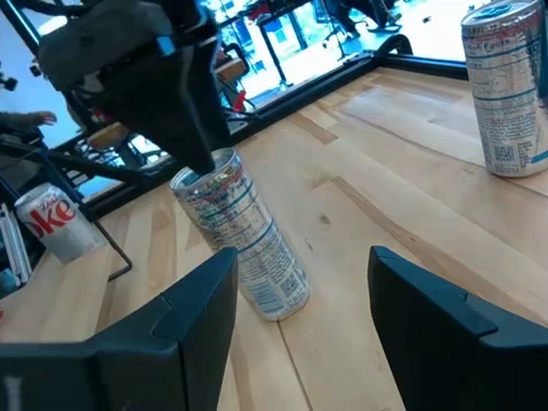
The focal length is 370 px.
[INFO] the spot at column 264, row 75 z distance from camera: 359 centimeters.
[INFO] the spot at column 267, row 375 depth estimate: 27 centimeters.
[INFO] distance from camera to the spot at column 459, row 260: 27 centimeters.
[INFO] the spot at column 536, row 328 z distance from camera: 6 centimeters.
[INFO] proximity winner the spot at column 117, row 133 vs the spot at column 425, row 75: The spot at column 425, row 75.
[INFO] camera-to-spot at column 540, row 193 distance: 29 centimeters.
